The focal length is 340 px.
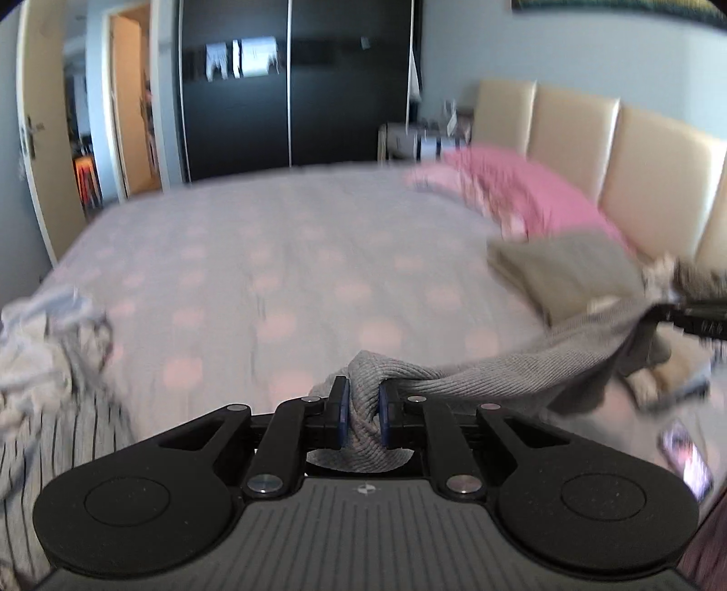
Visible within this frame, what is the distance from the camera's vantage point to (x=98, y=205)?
2090 mm

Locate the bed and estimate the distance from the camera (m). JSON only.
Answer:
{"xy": [296, 255], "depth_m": 0.795}

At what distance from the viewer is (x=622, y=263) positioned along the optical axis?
0.740 metres

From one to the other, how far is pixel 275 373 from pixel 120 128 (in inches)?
110.68

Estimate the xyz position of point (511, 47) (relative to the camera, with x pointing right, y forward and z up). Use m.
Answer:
(0.713, 1.313, 1.349)

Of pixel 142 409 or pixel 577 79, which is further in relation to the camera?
pixel 577 79

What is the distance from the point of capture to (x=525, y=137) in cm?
135.3

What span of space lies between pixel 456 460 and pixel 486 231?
100.0cm

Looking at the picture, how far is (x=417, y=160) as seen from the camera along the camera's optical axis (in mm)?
1762

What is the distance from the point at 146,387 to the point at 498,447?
534 millimetres

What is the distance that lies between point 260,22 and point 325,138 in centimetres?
96.6

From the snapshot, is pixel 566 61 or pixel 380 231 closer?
pixel 380 231

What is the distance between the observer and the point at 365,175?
1.416m

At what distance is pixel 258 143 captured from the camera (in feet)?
6.480

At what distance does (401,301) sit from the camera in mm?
663

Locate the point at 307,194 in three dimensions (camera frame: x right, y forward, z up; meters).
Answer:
(-0.244, 1.171, 0.399)

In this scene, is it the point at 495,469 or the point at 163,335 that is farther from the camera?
the point at 163,335

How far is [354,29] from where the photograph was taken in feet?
5.798
